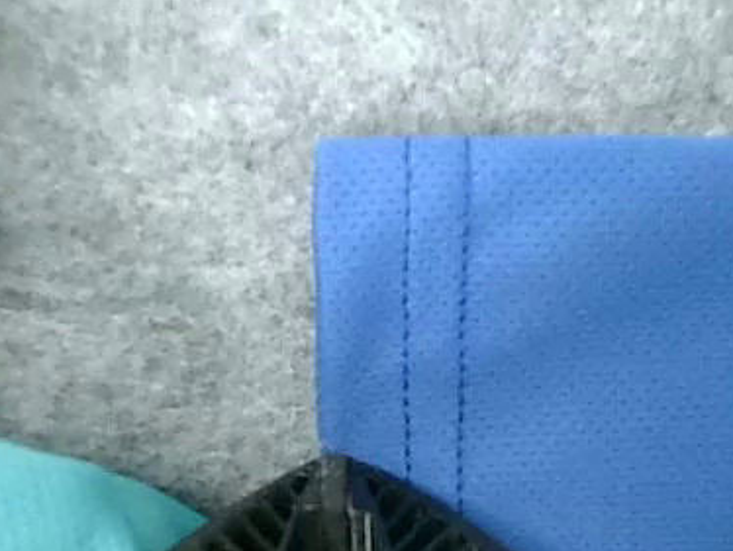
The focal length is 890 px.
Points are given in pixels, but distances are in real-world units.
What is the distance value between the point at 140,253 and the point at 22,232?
0.016 metres

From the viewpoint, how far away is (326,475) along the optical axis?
114mm

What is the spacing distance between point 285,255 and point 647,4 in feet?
0.189

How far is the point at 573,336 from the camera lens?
11.6 cm

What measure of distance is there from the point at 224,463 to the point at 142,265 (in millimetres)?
29

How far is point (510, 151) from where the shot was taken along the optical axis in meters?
0.114

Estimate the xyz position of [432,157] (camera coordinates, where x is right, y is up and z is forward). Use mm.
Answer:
(8, 15, 115)

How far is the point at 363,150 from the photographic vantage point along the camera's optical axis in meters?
0.115

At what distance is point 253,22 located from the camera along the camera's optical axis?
0.118m

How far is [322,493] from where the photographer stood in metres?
0.113

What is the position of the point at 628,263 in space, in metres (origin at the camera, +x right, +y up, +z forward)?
(0.034, 0.001, 0.115)

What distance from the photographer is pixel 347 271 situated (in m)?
0.116

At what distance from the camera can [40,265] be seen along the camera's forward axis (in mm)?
120

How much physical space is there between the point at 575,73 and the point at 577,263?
2.5cm

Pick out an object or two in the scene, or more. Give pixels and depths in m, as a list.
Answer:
- blue shirt (714, 420): 0.117 m
